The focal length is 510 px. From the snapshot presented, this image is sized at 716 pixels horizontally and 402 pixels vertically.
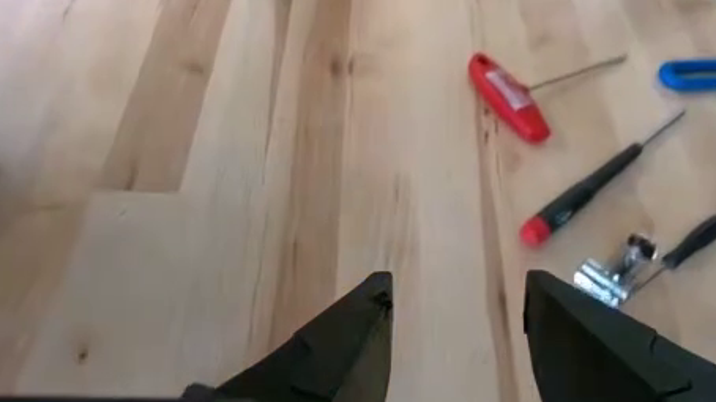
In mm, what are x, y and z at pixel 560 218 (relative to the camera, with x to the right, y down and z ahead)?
(110, 9, 266)

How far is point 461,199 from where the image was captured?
289mm

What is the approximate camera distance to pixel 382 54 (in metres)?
0.36

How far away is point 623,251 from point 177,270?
0.24 meters

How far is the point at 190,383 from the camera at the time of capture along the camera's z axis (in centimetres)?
23.3

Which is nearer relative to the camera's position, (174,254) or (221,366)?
(221,366)

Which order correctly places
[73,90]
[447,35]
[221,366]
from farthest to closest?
[447,35] > [73,90] > [221,366]

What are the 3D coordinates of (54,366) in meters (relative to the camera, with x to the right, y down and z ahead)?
(-0.132, 0.073, 0.239)

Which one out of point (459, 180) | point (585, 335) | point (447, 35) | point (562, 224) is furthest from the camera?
point (447, 35)

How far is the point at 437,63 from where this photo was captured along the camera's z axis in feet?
1.16

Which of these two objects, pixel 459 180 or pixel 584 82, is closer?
pixel 459 180

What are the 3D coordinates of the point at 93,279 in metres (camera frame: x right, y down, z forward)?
(-0.126, 0.038, 0.262)

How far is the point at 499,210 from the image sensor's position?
0.28m

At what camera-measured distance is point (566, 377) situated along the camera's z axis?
0.262ft

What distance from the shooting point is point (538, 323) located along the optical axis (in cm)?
9.2

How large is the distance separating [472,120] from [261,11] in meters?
0.17

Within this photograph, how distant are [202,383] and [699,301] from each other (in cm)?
25.3

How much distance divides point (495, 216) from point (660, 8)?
10.46 inches

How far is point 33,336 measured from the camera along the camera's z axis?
247 mm

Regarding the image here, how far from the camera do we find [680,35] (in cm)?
37.6

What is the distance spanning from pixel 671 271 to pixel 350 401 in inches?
10.36

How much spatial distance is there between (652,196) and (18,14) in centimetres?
43.0

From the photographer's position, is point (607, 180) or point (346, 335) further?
point (607, 180)
